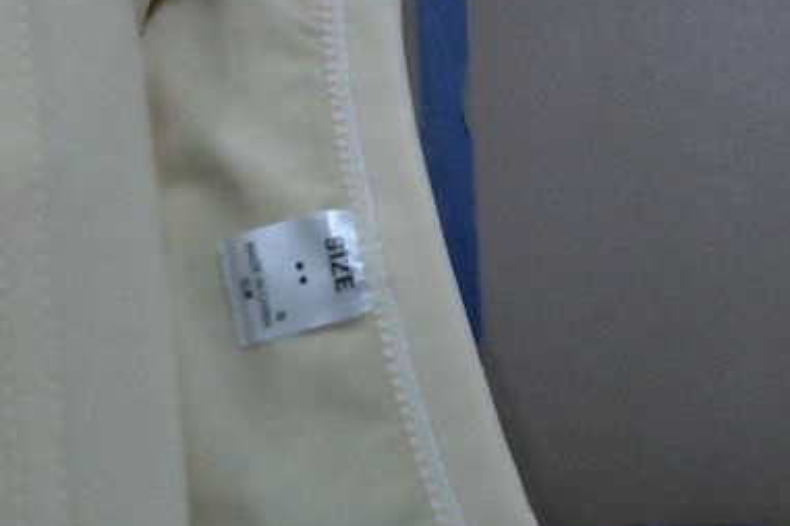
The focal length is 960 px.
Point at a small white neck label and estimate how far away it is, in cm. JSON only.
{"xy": [295, 278], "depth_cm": 17.2}
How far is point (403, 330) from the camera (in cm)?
16.8
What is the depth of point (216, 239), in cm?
17.8
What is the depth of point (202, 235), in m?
0.179
